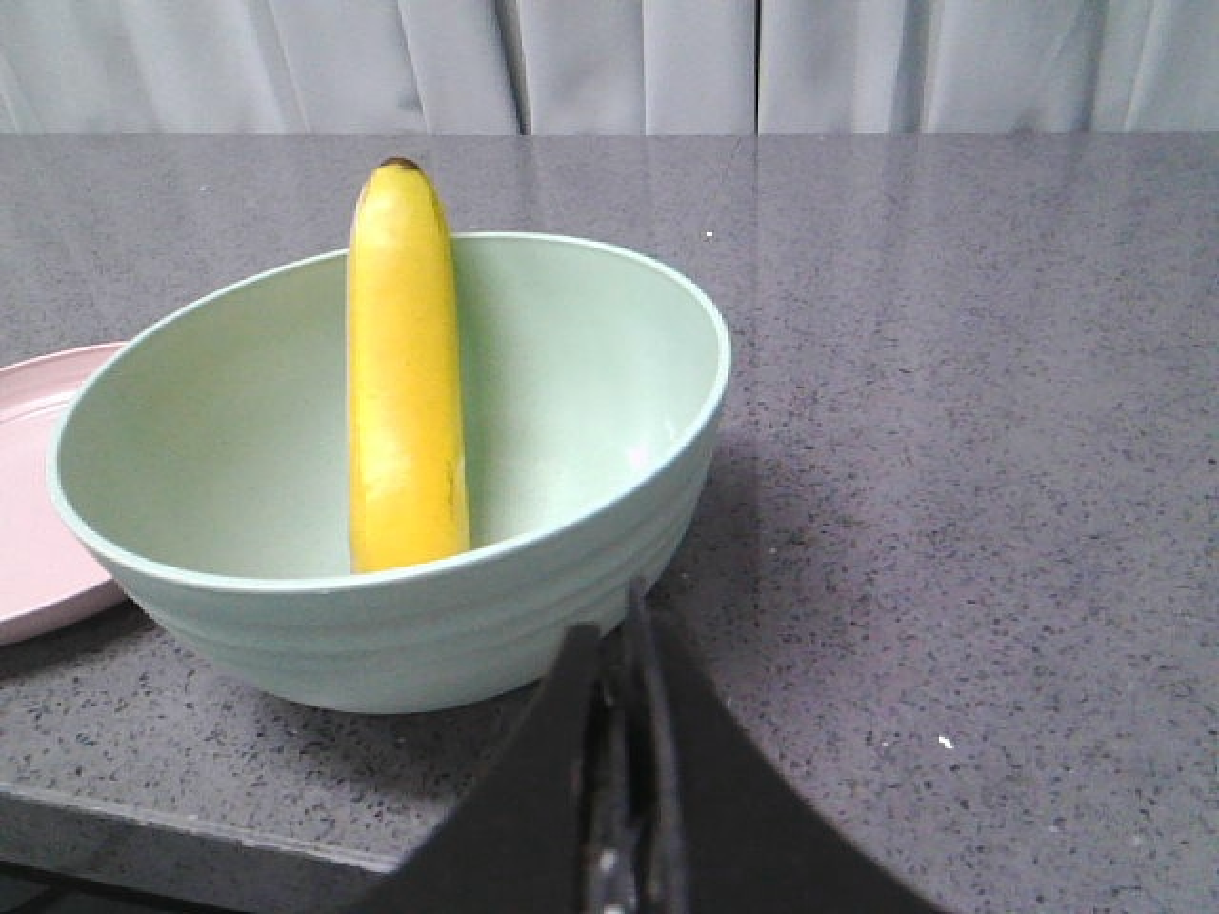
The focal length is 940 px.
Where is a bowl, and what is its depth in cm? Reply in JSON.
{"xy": [197, 475], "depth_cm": 31.9}
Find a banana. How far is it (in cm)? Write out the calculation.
Pixel: (404, 372)
Opposite edges: (348, 365), (458, 363)
Apparent span = sqrt((458 - 348)^2 + (365 - 363)^2) = 110 px
Physical span ≈ 3.7 cm
Distance from the camera = focal length * physical span / apparent span = 940 * 3.7 / 110 = 31.6 cm
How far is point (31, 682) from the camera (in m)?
0.321
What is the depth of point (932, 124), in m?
0.714
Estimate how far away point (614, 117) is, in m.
0.775
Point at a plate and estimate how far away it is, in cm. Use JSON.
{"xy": [40, 570], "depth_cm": 36.5}
